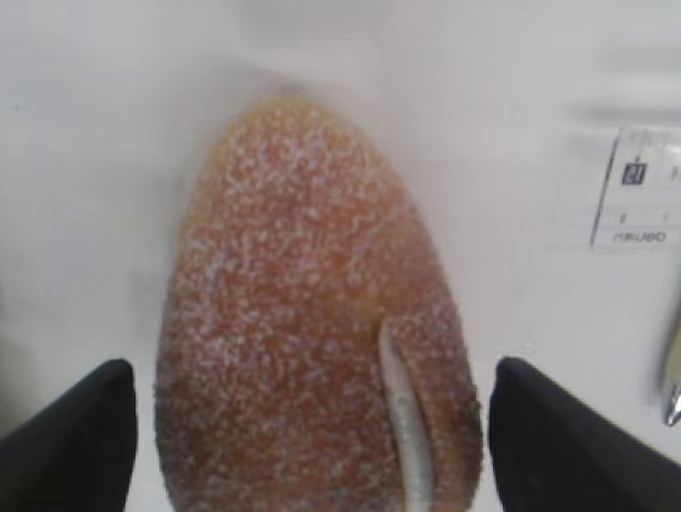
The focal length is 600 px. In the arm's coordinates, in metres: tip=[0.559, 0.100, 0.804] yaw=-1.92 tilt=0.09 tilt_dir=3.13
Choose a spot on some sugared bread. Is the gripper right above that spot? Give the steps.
Sugared bread: at (303, 337)
Spot straight below the gripper: (313, 402)
Offset right in the image ≈ -0.003 m
Offset up in the image ≈ 0.026 m
Image right, in the arm's axes = (cos(yaw), sin(yaw)) = (cos(-1.92), sin(-1.92)) = (-0.342, -0.940)
Image up, in the arm's axes = (-sin(yaw), cos(yaw)) = (0.940, -0.342)
Move = offset right × image right + offset up × image up = -0.003 × (-0.342, -0.940) + 0.026 × (0.940, -0.342) = (0.025, -0.006) m
Target = tip + move = (0.559, 0.100) + (0.025, -0.006) = (0.584, 0.094) m
Length of the move = √(0.025² + (-0.006)²) = 0.026 m
Lined up (within 0.02 m)? 0.026 ≥ 0.02, so no
